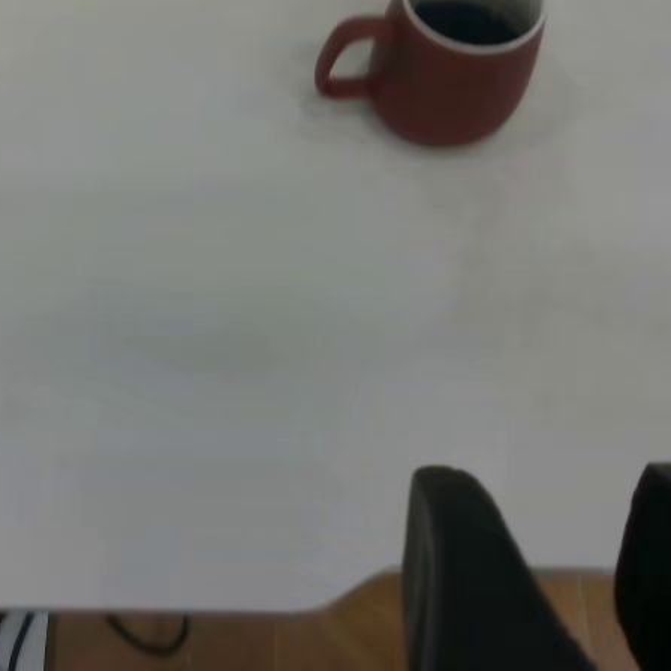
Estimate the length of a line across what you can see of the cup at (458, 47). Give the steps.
Real size ≈ 9.4 cm
Endpoints: (387, 9), (527, 85)
Apparent size = √((527 − 387)² + (85 − 9)²) = 159 px
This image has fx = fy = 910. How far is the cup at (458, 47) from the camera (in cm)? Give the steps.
Depth = focal length × real size ÷ apparent size = 910 × 9.4 ÷ 159 = 53.8 cm
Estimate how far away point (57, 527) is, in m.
0.47
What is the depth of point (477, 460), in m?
0.48
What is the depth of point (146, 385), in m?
0.50
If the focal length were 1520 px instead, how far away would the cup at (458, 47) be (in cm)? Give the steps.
Depth = focal length × real size ÷ apparent size = 1520 × 9.4 ÷ 159 = 89.9 cm
